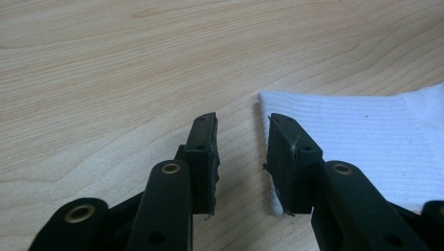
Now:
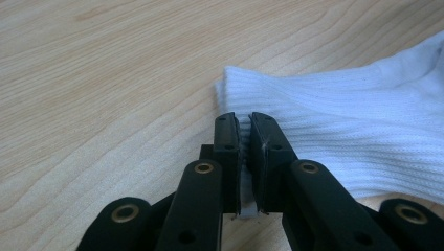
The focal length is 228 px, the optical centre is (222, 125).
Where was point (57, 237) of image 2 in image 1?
hidden
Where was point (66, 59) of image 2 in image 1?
[120, 50]
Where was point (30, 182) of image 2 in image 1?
[81, 158]
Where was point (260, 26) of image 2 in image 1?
[299, 48]
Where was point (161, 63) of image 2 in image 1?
[209, 67]
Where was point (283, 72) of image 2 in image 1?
[319, 91]
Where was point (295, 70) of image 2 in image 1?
[330, 91]
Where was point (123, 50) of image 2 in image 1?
[173, 50]
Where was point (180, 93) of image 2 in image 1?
[225, 97]
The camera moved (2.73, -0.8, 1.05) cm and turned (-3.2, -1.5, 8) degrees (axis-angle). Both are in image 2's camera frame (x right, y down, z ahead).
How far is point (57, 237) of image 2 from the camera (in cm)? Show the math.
In image 1: hidden, so can't triangulate
Depth: about 10.5 cm
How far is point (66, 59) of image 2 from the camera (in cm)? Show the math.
In image 1: (120, 50)
Lens distortion: small
Corrected for the turn = (120, 50) rotated by (3.2, 1.5, -8) degrees = (115, 51)
Parallax in x = 115 - 66 = 49 px
Pixels from centre = 115 - 222 = -107 px
Depth = (focal length * move right - pixels from centre * move ahead) / parallax = (228 * 2.73 - (-107) * 1.05) / 49 = (622.44 - (-112.35)) / 49 = 734.79 / 49 = 15.0 cm
